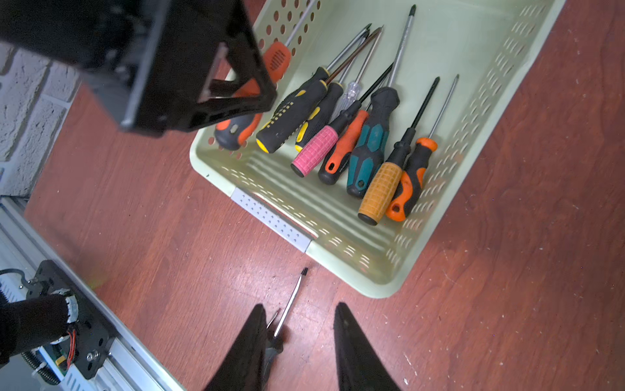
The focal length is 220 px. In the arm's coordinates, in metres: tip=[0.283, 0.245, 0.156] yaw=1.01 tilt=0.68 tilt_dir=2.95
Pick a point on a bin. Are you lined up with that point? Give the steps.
Bin: pixel (337, 261)
Spot straight below the gripper: (344, 267)
Error right in the picture ≈ 0.006 m (measured in the arm's xy plane; from this camera angle, the point appears left of the landing spot)
Error up in the picture ≈ 0.015 m
Picture right, in the arm's axes = (cos(yaw), sin(yaw)) = (cos(1.01), sin(1.01)) = (0.532, 0.847)
Picture up, in the arm's axes = (-sin(yaw), cos(yaw)) = (-0.847, 0.532)
Move = error right · picture right + error up · picture up = 0.006 · (0.532, 0.847) + 0.015 · (-0.847, 0.532) = (-0.010, 0.013) m
Target = tip + move = (0.283, 0.245) + (-0.010, 0.013) = (0.273, 0.258) m
Length of the move = √((-0.010)² + 0.013²) = 0.016 m
Lined up (within 0.02 m)? 0.016 < 0.02, so yes
